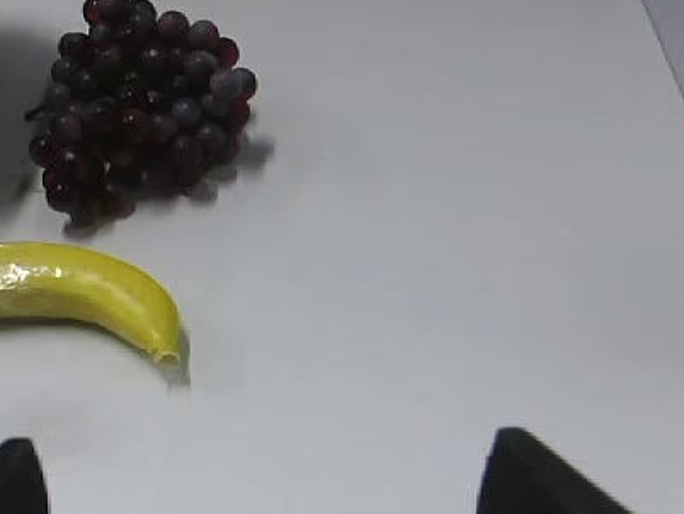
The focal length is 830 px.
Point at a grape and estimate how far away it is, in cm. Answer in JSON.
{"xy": [140, 96], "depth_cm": 49.0}
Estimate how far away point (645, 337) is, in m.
0.469
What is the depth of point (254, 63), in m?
0.601
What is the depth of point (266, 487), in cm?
39.9
